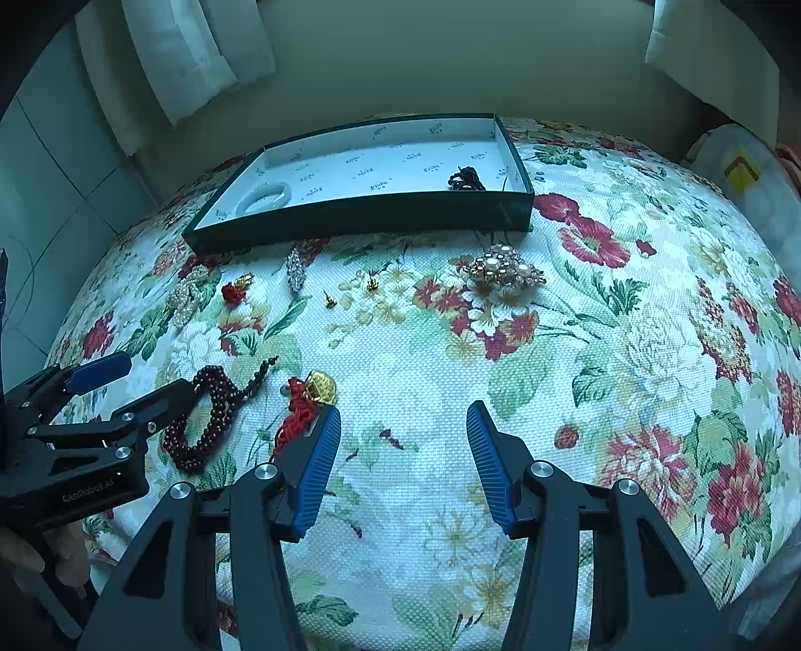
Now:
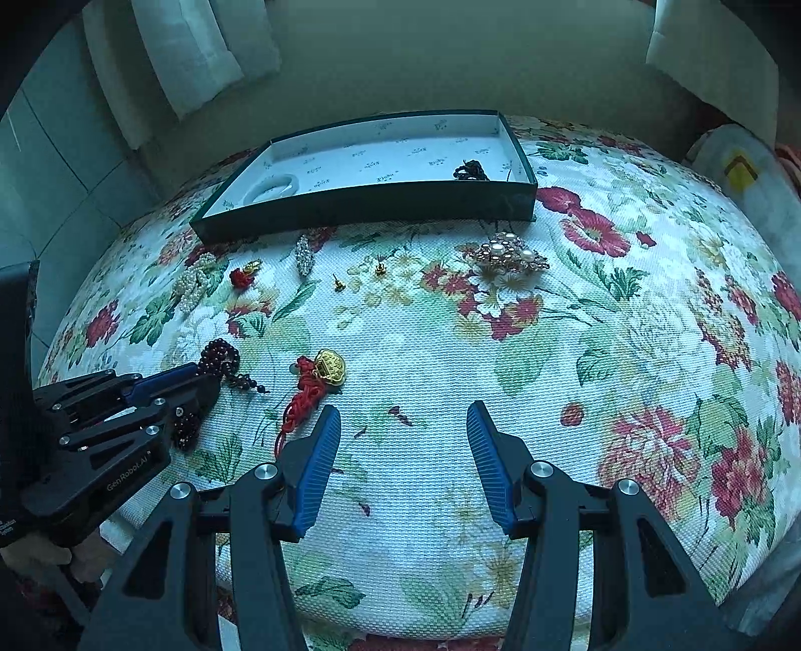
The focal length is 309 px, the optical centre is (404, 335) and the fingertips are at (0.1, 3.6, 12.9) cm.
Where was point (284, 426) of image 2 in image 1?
[275, 449]
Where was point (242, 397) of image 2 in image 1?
[235, 416]
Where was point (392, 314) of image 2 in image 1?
[384, 333]
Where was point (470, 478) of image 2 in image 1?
[461, 502]
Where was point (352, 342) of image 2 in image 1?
[343, 362]
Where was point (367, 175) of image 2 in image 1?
[360, 182]
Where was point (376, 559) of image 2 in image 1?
[369, 579]
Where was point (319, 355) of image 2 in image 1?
[309, 377]
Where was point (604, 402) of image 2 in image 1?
[600, 423]
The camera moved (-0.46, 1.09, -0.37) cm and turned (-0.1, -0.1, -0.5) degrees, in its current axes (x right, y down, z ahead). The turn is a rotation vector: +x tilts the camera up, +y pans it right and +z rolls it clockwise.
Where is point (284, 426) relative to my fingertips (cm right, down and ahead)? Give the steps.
In image 1: (275, 449)
Lens distortion: too large to triangulate
Estimated depth: about 14.7 cm
Right of the camera: about -6.2 cm
Down from the camera: about 4.7 cm
Offset = (right, down, depth) - fingertips = (-6.2, 4.7, 14.7) - (0.1, 3.6, 12.9) = (-6.3, 1.1, 1.8) cm
Between the fingers? no
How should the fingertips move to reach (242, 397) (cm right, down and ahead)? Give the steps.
In image 1: (235, 416)
Lens distortion: too large to triangulate
Estimated depth: about 16.8 cm
Right of the camera: about -9.9 cm
Down from the camera: about 3.8 cm
Offset = (right, down, depth) - fingertips = (-9.9, 3.8, 16.8) - (0.1, 3.6, 12.9) = (-10.0, 0.2, 3.9) cm
Between the fingers? no
